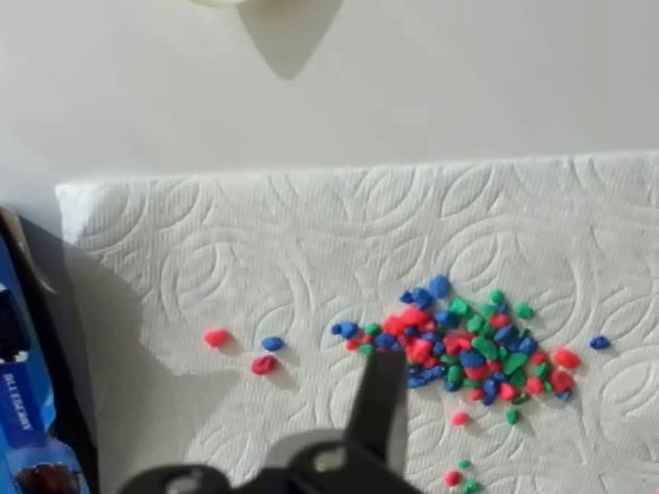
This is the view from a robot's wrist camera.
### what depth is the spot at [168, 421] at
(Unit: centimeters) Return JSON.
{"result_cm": 34.3}

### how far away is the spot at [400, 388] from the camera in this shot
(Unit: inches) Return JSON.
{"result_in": 5.5}

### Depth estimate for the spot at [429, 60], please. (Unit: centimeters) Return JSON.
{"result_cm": 27.0}

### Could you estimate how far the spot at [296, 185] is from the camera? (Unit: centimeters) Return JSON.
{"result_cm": 29.8}

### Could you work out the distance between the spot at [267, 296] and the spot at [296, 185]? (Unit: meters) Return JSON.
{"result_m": 0.047}

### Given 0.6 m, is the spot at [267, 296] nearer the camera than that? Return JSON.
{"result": true}

